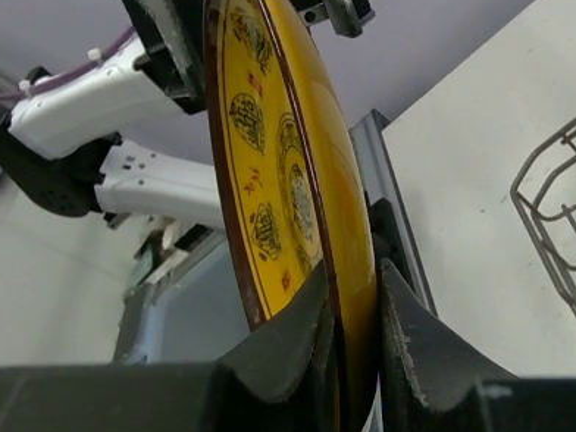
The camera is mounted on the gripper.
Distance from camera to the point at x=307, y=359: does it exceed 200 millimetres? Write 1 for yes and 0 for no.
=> 0
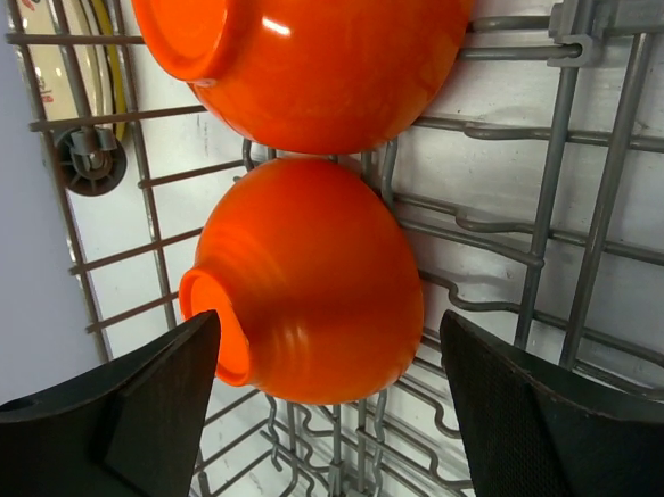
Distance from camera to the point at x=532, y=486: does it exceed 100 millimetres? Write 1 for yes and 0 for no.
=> 0
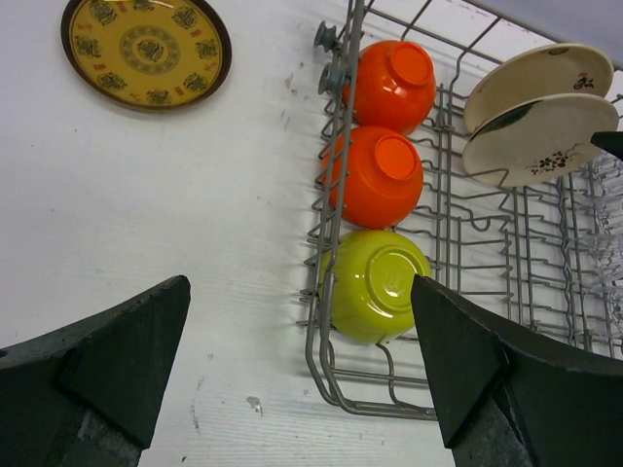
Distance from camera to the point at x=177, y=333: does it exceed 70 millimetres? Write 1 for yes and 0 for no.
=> 1
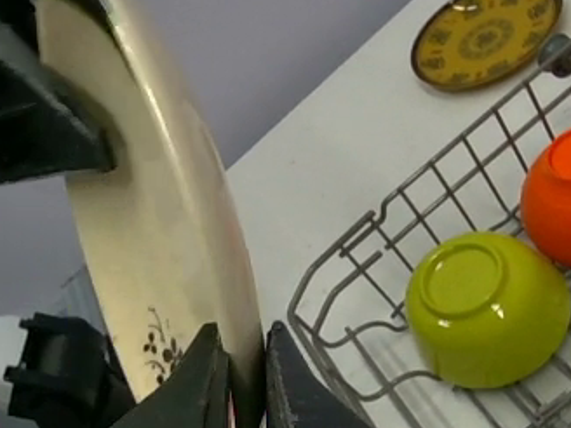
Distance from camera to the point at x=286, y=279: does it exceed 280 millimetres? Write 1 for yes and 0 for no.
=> 1
